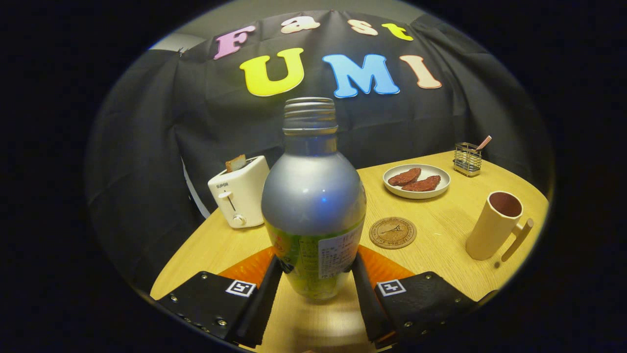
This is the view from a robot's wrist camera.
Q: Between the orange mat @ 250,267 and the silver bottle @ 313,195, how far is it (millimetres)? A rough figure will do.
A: roughly 83 mm
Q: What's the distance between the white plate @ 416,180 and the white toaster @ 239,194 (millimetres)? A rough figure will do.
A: roughly 469 mm
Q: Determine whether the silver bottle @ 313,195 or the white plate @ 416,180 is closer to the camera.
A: the silver bottle
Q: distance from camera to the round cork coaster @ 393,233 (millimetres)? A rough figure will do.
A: roughly 251 mm
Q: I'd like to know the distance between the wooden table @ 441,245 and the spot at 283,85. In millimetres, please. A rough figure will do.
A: roughly 789 mm
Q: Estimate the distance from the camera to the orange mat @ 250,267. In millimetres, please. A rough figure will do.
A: roughly 95 mm
